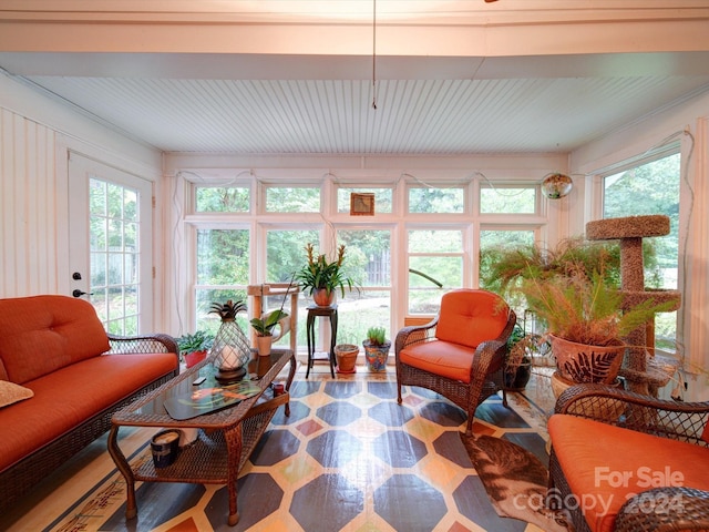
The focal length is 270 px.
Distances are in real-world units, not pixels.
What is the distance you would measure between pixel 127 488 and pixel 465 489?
1625 millimetres

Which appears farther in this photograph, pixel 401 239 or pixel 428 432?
pixel 401 239

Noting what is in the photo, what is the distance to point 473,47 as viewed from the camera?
1.43 meters

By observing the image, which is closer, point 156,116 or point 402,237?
point 156,116

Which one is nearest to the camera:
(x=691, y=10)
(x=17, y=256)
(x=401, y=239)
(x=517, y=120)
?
(x=691, y=10)

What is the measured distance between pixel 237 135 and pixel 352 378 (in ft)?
8.79

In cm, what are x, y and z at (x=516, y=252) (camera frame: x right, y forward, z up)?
(160, 265, 14)

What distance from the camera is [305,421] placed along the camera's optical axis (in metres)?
1.95

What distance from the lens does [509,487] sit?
1.40 m

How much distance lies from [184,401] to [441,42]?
89.6 inches

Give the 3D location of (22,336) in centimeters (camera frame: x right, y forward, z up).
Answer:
(-191, 155, -41)

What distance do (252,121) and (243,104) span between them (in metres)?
0.26

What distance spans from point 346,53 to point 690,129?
8.35 feet

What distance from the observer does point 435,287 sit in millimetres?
3229

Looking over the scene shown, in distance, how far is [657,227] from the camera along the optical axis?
1567 millimetres

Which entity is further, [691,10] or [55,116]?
[55,116]

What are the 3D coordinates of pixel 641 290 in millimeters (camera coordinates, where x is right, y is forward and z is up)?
(1824, 1709, -158)

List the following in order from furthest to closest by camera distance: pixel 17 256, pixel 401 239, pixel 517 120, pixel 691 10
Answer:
pixel 401 239 > pixel 517 120 > pixel 17 256 > pixel 691 10

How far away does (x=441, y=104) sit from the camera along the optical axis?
2123mm

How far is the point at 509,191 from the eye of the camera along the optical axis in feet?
10.5

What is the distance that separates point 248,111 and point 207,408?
2.20 meters

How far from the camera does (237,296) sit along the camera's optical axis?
329 centimetres

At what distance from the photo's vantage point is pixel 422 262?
3.24 metres
